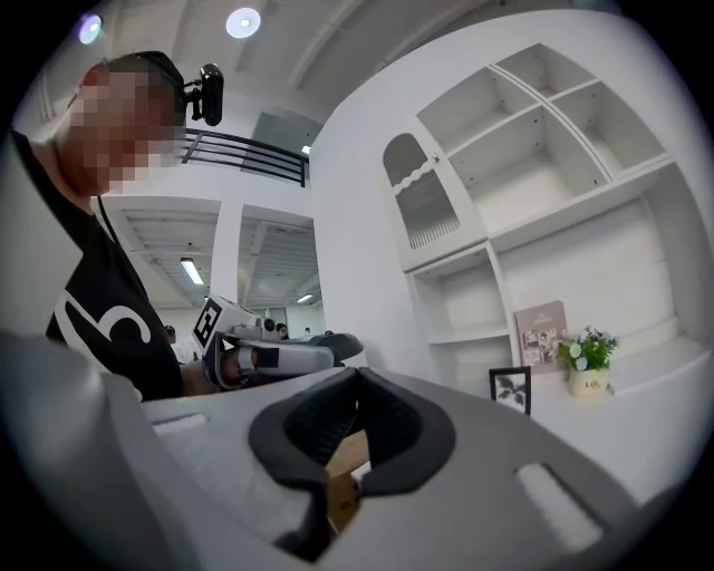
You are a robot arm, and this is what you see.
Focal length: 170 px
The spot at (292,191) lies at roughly 178.2 cm from the camera.
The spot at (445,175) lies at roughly 46.2 cm from the camera.
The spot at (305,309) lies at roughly 568.6 cm from the camera.
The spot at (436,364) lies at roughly 54.2 cm from the camera.
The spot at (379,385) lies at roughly 8.6 cm from the camera.
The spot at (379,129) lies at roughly 103.3 cm from the camera.
